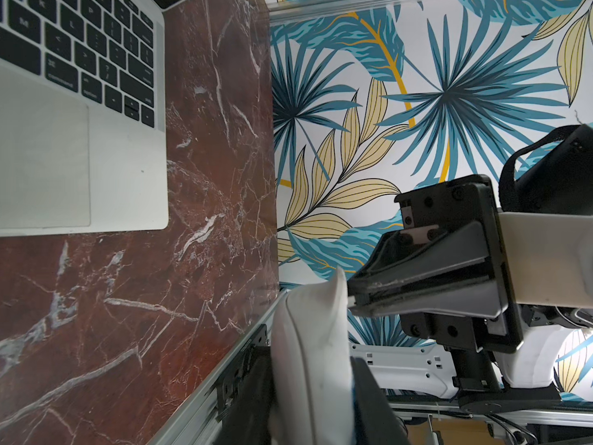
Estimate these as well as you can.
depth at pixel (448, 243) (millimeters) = 142
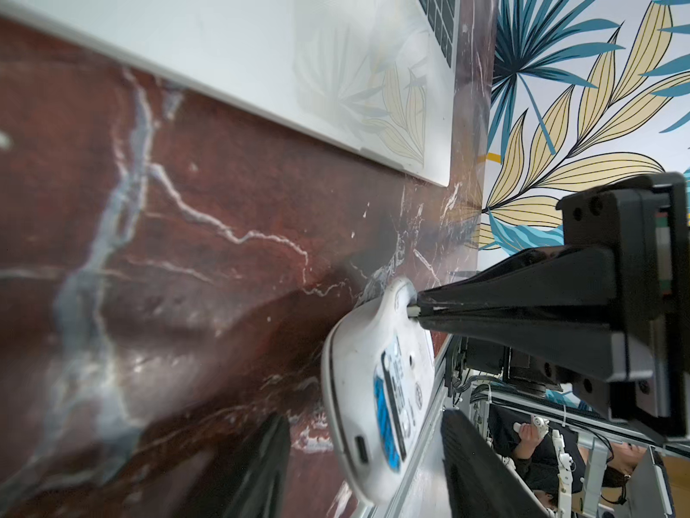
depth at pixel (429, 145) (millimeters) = 212
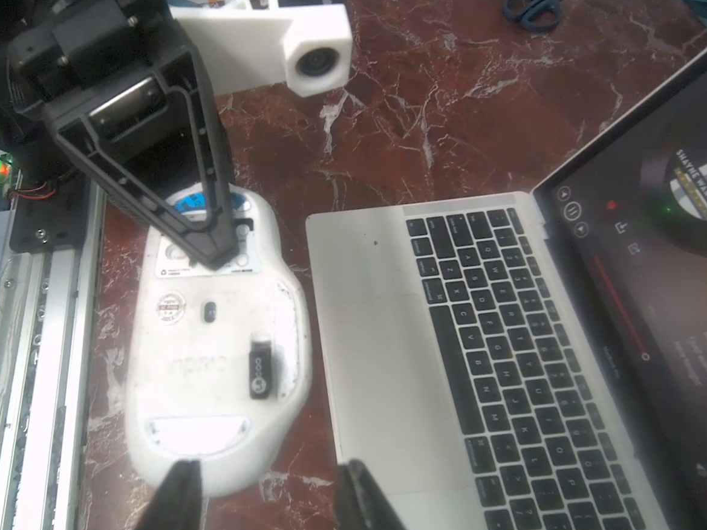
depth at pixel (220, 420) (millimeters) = 126
